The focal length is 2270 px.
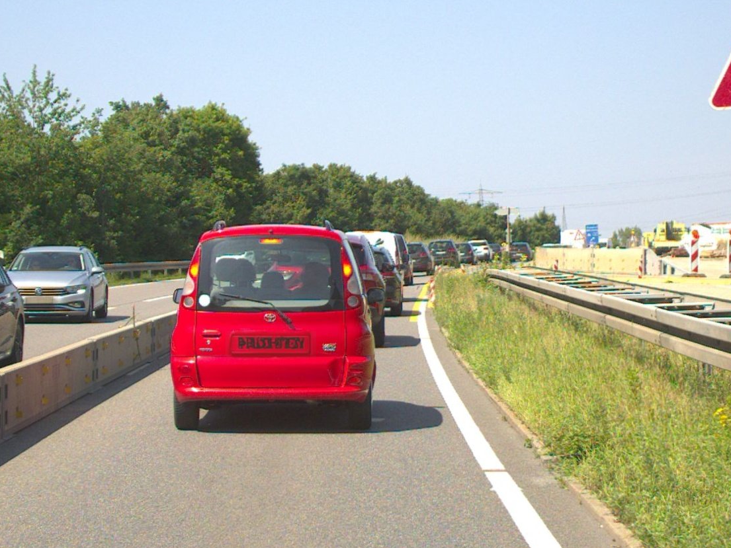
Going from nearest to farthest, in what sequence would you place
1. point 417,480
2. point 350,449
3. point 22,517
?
point 22,517 → point 417,480 → point 350,449

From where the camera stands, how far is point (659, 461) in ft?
44.3

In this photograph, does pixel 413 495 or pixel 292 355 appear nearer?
pixel 413 495

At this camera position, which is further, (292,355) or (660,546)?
(292,355)

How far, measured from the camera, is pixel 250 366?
17.7m

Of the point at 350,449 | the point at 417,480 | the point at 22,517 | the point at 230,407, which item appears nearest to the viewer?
the point at 22,517

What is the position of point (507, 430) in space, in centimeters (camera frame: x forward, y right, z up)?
(1839, 115, -126)

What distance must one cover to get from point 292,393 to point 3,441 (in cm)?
247

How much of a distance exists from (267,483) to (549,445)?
9.98 ft

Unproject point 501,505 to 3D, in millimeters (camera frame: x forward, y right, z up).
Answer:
(13232, 789, -1342)

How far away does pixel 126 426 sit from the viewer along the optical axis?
1877 centimetres

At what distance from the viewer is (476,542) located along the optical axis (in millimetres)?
11710

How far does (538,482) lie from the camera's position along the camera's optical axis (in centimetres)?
1457

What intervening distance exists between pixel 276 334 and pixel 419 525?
5.61 meters

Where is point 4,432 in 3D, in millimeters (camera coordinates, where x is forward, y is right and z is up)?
(16136, -2574, -1126)

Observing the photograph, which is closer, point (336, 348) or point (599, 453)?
point (599, 453)

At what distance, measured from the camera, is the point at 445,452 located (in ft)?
54.0

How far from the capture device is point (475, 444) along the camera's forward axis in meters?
17.3

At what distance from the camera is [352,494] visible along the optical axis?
1384 centimetres

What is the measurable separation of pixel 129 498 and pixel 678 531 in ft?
13.3

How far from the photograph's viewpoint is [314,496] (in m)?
13.6

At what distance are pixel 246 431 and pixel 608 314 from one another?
6.08 meters

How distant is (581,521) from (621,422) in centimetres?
377
